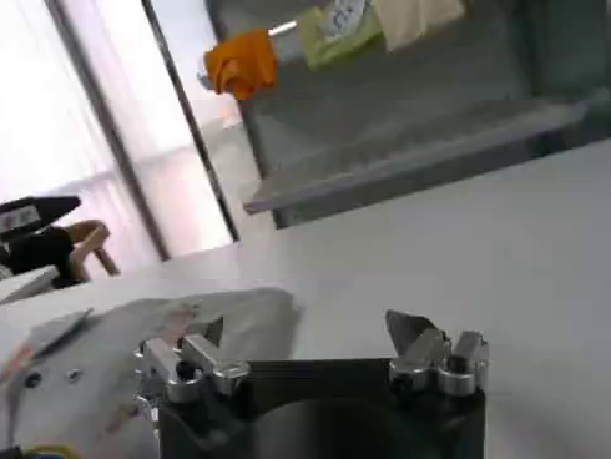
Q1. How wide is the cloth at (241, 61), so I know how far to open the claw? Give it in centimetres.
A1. about 18.5 cm

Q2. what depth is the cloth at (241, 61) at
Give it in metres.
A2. about 1.055 m

